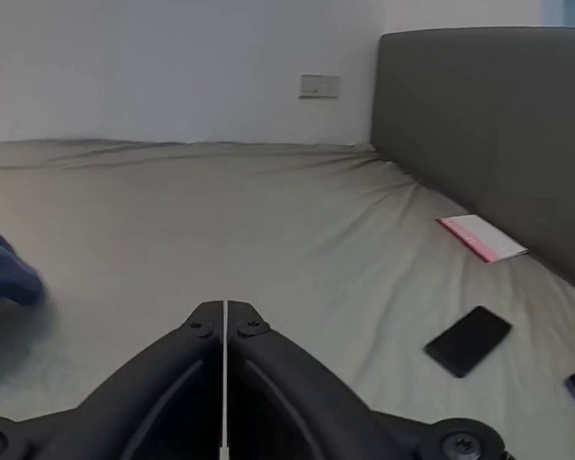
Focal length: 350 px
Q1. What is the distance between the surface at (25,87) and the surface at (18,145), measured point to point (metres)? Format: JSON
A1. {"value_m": 0.253}

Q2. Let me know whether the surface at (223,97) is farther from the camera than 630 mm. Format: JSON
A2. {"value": true}

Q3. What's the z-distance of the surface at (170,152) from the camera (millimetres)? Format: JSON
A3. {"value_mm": 1194}

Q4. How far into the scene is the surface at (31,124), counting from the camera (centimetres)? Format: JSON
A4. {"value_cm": 113.4}

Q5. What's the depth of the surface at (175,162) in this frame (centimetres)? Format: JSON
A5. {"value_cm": 108.5}

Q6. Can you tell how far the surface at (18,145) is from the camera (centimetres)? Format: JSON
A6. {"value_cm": 109.9}

